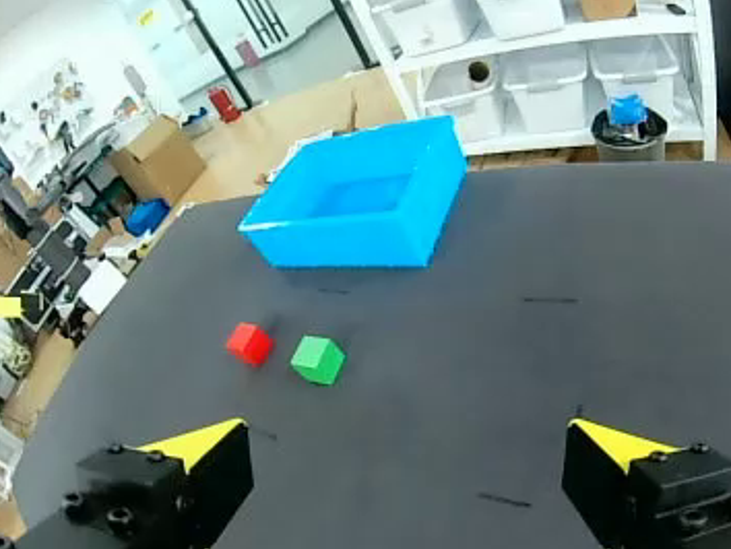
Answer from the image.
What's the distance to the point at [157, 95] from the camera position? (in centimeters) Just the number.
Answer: 430.8
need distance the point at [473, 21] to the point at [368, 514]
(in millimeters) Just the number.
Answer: 1518
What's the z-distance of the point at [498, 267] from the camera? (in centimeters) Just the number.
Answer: 36.9
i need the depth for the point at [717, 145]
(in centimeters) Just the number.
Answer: 121.1
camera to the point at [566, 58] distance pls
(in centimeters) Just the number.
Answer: 130.6
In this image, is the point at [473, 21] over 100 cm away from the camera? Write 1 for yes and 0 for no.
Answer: 1
